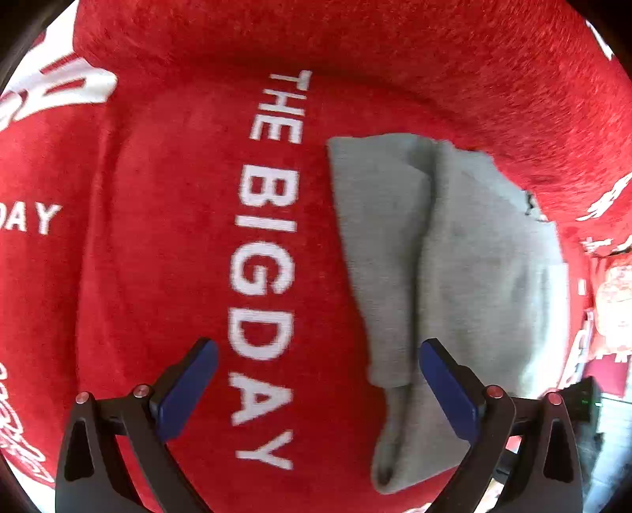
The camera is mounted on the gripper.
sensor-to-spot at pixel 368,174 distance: 6.5 inches.
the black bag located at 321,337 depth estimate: Not in this picture.
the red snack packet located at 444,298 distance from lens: Red snack packet not found.
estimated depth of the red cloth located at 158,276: 5.2 inches.
